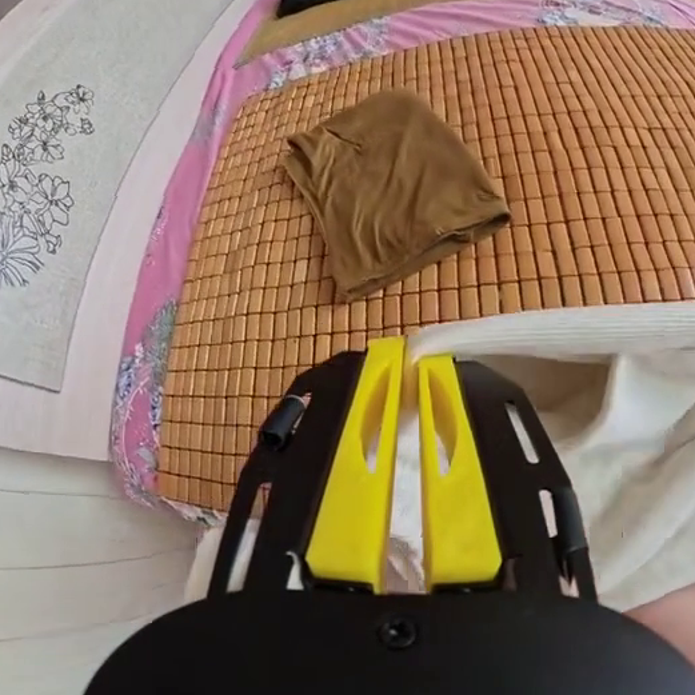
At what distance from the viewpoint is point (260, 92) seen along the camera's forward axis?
0.779 metres

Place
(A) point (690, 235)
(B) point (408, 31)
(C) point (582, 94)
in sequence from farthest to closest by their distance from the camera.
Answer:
(B) point (408, 31) > (C) point (582, 94) > (A) point (690, 235)

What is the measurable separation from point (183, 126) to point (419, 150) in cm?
68.4

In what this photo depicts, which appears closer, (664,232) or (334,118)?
(664,232)

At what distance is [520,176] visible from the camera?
17.89 inches

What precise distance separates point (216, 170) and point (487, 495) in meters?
0.843

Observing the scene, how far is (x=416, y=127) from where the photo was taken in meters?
0.508

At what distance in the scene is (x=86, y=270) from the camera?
2.116 feet

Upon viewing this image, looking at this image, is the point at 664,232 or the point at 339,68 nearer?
the point at 664,232

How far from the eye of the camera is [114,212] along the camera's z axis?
2.264 feet

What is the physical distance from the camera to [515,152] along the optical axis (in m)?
0.466

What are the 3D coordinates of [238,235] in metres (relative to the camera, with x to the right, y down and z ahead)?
(-0.198, -0.195, 0.642)

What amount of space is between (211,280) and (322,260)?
0.219 meters

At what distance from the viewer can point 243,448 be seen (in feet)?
1.694

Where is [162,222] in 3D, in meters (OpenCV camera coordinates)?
(-0.419, -0.270, 0.763)

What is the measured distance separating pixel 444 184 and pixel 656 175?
315 mm

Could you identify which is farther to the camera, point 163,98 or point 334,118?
point 163,98

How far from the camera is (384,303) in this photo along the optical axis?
19.09 inches

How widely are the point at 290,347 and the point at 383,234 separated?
20.2 centimetres

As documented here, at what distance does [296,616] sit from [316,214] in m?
0.575

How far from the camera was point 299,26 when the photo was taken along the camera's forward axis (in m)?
0.857

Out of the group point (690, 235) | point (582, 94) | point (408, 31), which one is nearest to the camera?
point (690, 235)

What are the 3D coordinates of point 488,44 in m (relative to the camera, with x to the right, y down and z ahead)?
(0.254, -0.603, 0.558)
